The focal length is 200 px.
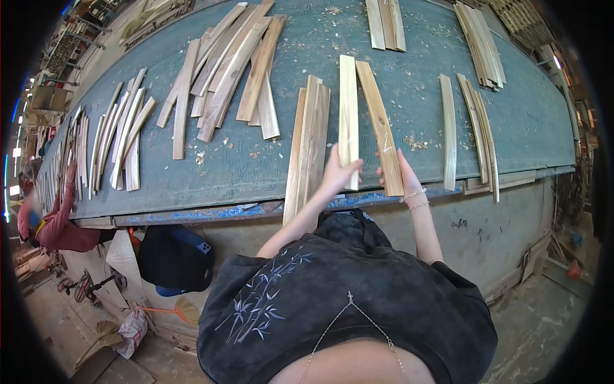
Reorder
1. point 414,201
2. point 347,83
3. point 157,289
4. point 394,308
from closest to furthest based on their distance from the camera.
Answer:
1. point 394,308
2. point 414,201
3. point 347,83
4. point 157,289

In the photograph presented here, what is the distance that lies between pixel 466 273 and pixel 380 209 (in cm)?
118.6

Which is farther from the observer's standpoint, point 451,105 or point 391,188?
point 451,105

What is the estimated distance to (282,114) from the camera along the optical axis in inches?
20.63

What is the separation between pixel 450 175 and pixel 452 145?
0.318 feet

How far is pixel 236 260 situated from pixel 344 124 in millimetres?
368

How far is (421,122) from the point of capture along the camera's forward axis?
0.511 m

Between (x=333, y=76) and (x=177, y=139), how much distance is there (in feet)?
1.700

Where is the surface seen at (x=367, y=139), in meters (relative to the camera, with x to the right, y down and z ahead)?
(0.171, -0.152, 0.521)

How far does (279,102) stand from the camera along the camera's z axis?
515mm

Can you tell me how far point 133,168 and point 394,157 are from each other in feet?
2.851

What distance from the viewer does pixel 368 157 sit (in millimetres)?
516

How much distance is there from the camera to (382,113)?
1.429 ft

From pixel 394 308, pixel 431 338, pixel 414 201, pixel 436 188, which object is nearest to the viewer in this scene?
pixel 431 338

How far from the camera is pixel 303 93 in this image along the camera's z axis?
491mm

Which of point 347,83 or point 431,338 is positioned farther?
point 347,83

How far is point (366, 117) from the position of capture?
1.692 feet

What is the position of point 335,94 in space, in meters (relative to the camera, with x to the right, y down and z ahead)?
(0.081, -0.285, 0.509)

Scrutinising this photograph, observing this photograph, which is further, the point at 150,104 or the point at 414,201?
the point at 150,104

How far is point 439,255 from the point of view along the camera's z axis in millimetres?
322

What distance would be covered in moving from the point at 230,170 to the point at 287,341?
1.584 ft

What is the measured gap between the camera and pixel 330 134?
0.510 metres

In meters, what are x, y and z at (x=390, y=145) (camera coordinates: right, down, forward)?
(0.191, -0.111, 0.414)
